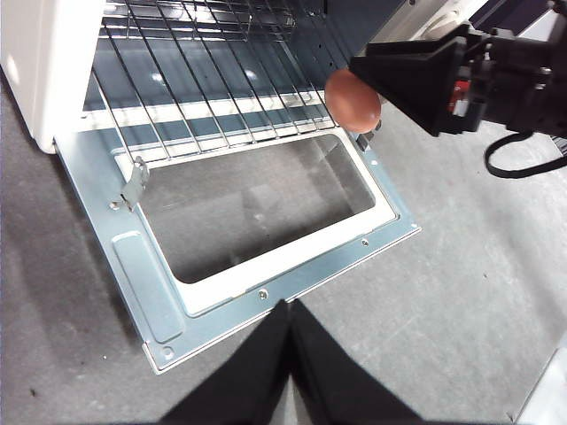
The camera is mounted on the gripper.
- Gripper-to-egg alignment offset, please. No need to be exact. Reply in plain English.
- In the plane at right angles to the fingers, the tool must move to align with the egg by 2 inches to the right and 2 inches up.
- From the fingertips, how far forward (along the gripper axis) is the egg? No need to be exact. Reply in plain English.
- The approach-axis offset between the TCP and the egg is 9 inches.
